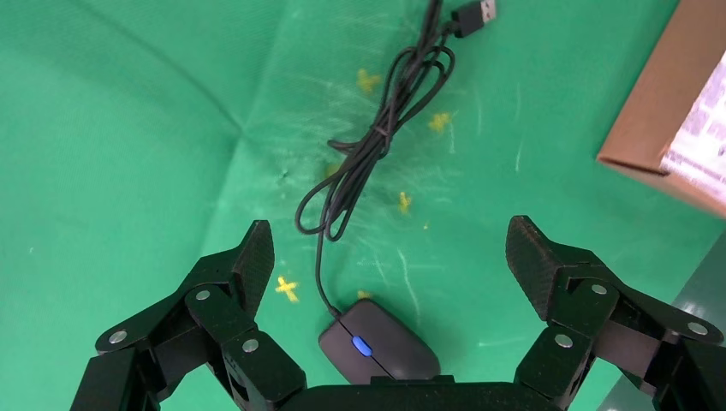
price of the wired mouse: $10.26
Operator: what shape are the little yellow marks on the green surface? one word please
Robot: crosses
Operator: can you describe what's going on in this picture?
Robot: a black wired mouse with a blue scroll wheel lies on a green surface, with its cable bundled up above it. the two black jaws of a gripper reach in from the bottom, and part of a brown cardboard box shows at the right. there are also a few small yellow marks on the green surface.
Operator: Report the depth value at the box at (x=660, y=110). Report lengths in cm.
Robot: approximately 24.8 cm
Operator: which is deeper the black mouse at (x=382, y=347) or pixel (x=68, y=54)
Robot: the black mouse at (x=382, y=347)
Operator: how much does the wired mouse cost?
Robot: $10.26
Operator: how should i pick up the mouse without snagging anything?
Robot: grip its body, keep the cable clear
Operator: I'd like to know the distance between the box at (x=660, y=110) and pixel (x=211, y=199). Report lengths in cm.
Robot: approximately 29.9 cm
